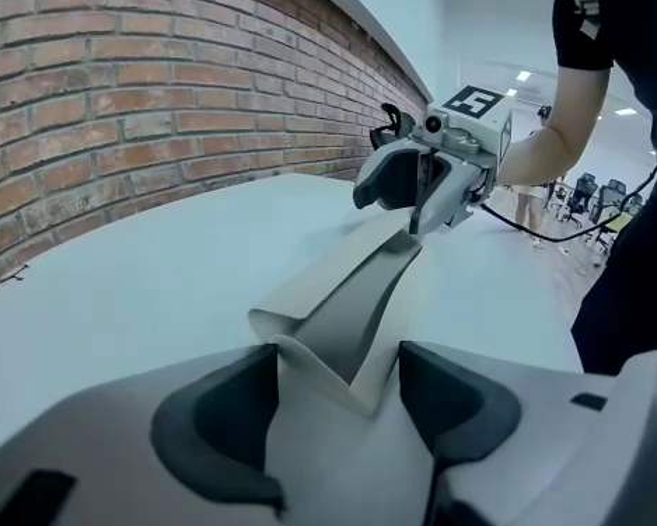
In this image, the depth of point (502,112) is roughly 135 mm.
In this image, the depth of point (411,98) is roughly 1561 mm.
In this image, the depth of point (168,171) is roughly 410 mm.
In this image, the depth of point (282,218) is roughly 310 mm.
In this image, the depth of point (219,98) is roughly 427 mm.
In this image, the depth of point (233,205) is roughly 360 mm.
